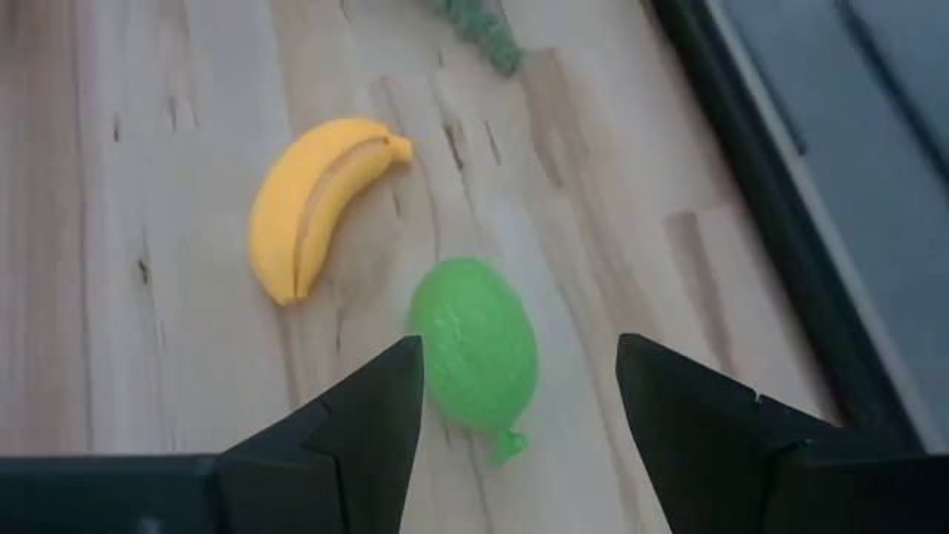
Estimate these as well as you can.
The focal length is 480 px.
1. Shift needed to aim at the banana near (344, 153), excluding any forward motion, in m?
About 0.070 m to the left and 0.029 m up.
2. how far is the lime green fruit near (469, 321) in front of gripper along the direction its pointing
I need it in m.
That'd be 0.066 m.
3. L/R offset to the lime green fruit from the tips, in m?
About 0.014 m to the left.
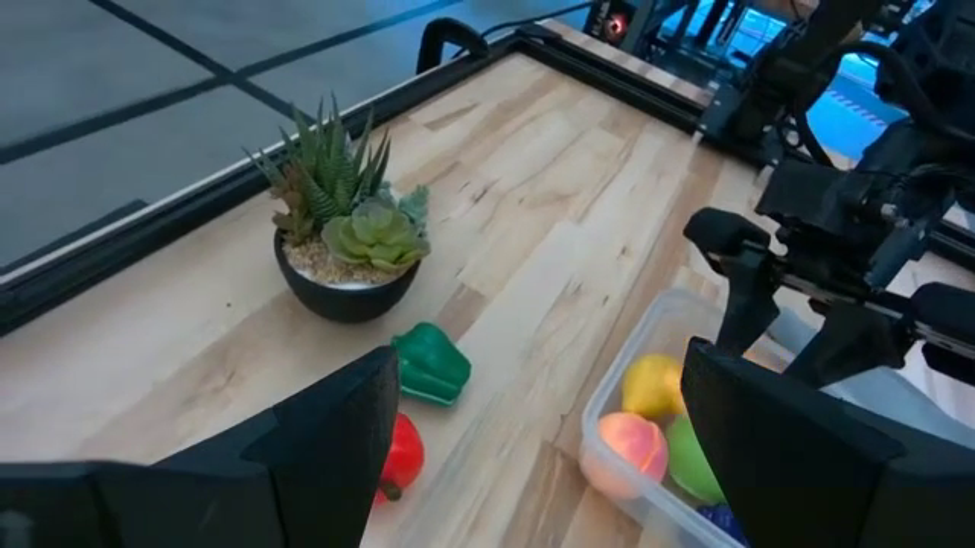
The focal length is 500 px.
4. Shift needed to aim at the green pepper near (434, 366), excluding any forward motion, in m?
About 0.048 m to the left and 0.107 m down.
5. how far is the green pepper near (434, 366) in front of gripper along the direction its pointing
I need it in m.
That'd be 0.186 m.
6. L/R offset to the red pepper near (404, 458) from the tips, in m?
About 0.059 m to the left.
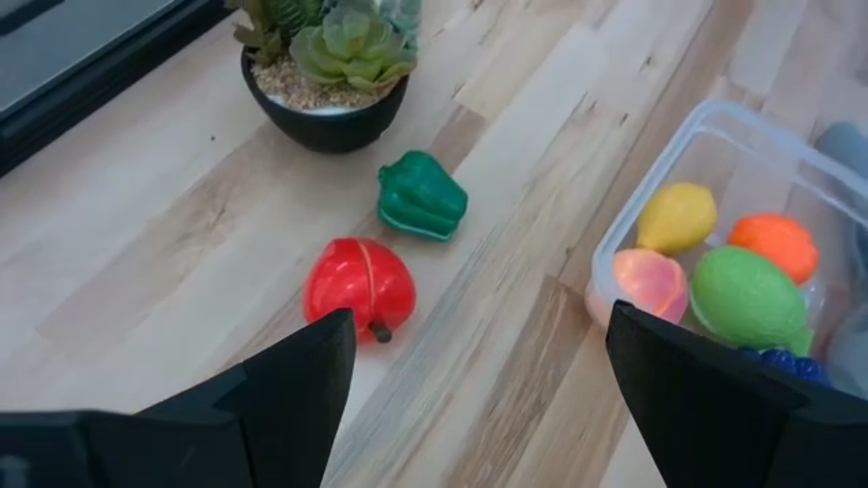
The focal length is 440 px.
7. how far is the red toy fruit near (360, 279) in front of gripper along the direction its pointing
I need it in m.
That'd be 0.106 m.
8. L/R offset to the green pepper from the tips, in m?
About 0.019 m to the left.
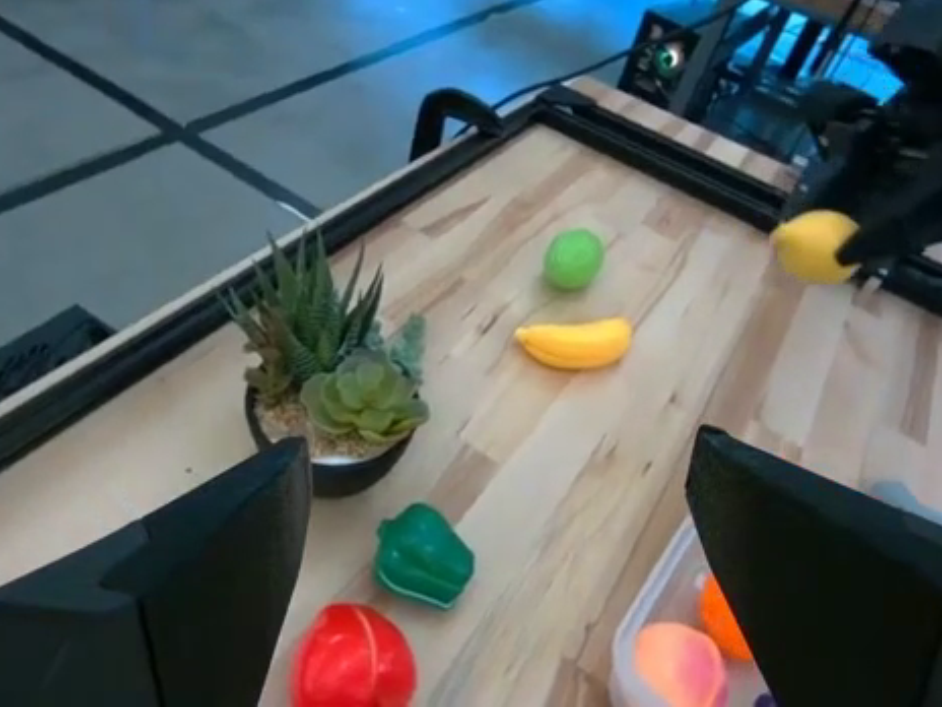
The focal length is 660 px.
9. how far is the red fruit near (354, 663) in front of gripper along the direction its pointing
I need it in m.
That'd be 0.133 m.
10. L/R offset to the red fruit near (354, 663) from the tips, in m?
About 0.047 m to the left.
